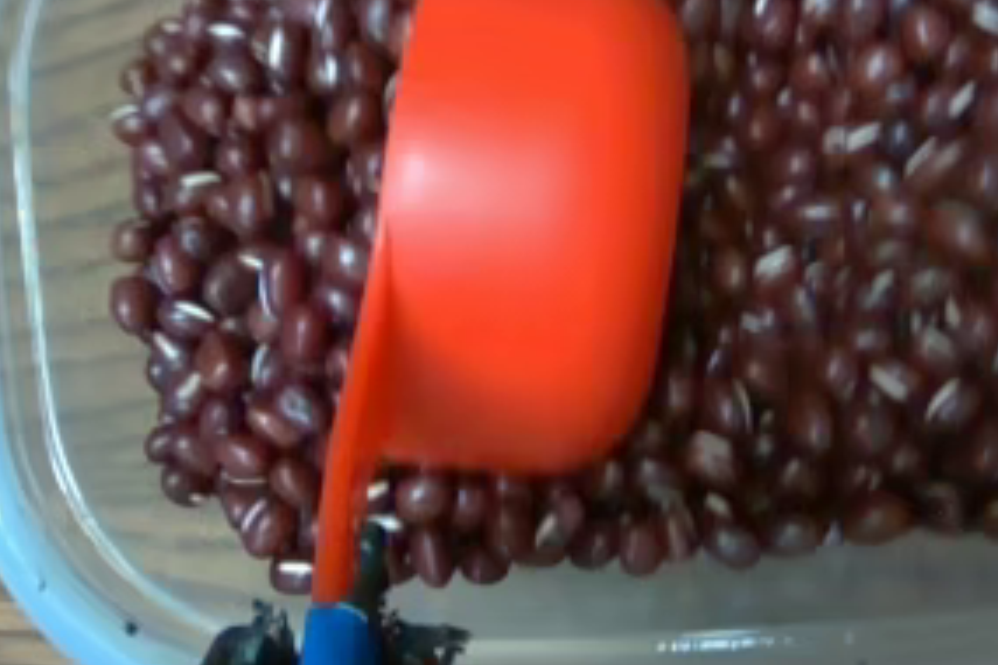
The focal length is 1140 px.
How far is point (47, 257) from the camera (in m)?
0.218
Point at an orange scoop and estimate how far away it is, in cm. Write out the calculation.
Position in the image: (534, 152)
Opposite edges: (374, 264), (659, 318)
Size in pixels = √((659 − 374)² + (318 − 264)²) = 290 px
Physical size ≈ 3.1 cm
Depth = focal length × physical size / size in pixels = 1140 × 3.1 / 290 = 12.2 cm
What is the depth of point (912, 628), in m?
0.163
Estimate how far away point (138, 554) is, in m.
0.207
